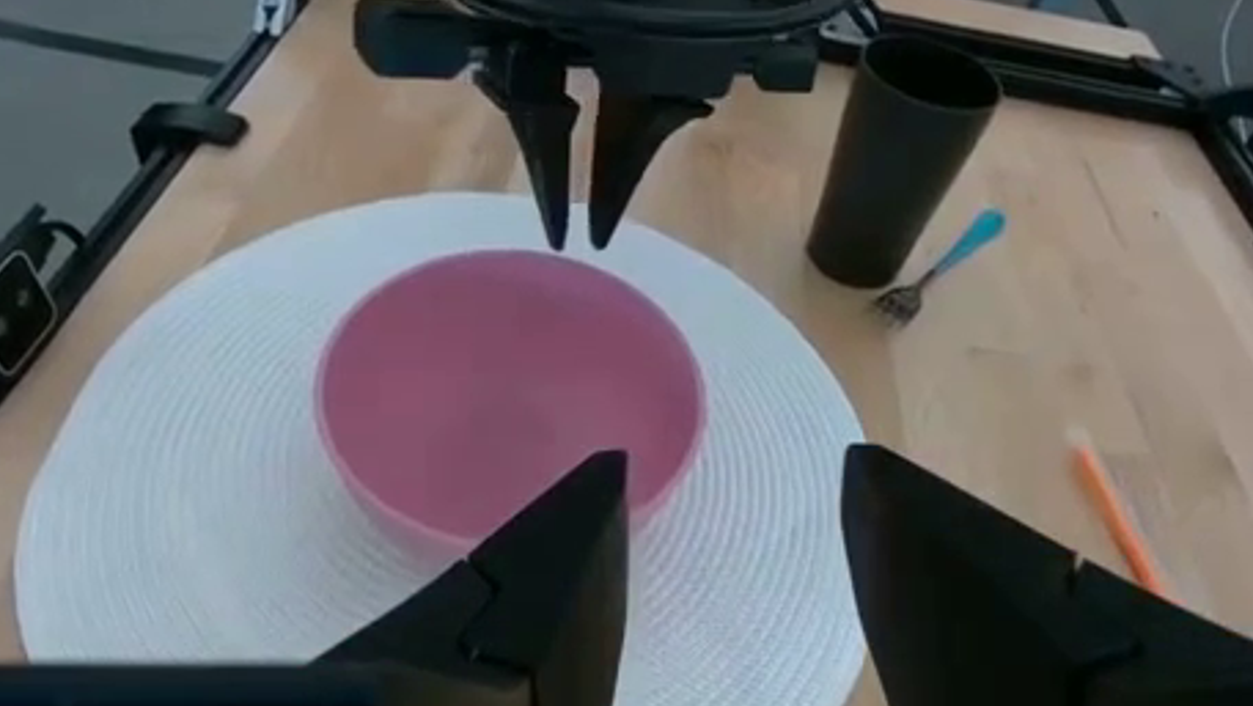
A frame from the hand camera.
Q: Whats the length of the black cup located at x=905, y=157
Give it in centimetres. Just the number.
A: 14.3
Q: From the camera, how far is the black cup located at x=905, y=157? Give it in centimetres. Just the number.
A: 46.1
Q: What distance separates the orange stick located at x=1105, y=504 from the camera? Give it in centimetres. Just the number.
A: 43.9
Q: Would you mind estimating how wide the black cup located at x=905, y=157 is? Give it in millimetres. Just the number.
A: 67
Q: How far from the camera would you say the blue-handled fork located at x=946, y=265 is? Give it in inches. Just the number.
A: 21.8
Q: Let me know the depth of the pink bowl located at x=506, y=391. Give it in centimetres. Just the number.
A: 40.1
